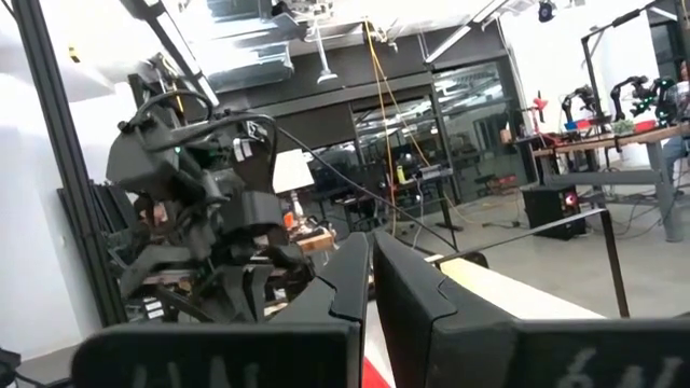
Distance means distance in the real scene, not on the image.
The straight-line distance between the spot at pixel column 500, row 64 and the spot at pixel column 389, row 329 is 6.03 metres.
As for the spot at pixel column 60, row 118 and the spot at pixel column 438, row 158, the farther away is the spot at pixel column 438, row 158.
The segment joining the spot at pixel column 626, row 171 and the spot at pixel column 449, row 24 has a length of 3.23 metres.
